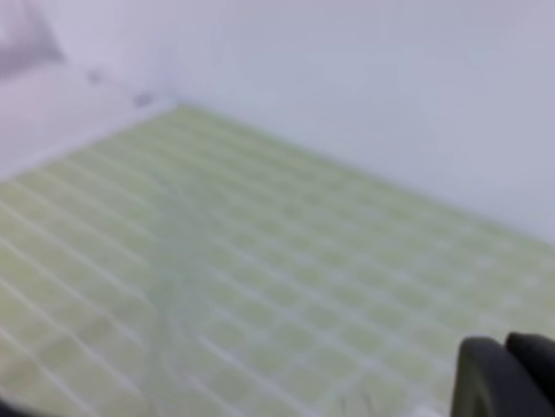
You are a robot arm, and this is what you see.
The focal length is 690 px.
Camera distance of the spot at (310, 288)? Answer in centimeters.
68.6
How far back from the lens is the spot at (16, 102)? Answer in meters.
1.144
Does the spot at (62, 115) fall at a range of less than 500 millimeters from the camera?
no
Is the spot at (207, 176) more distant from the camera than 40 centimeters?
yes
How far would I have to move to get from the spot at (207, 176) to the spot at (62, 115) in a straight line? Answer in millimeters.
346
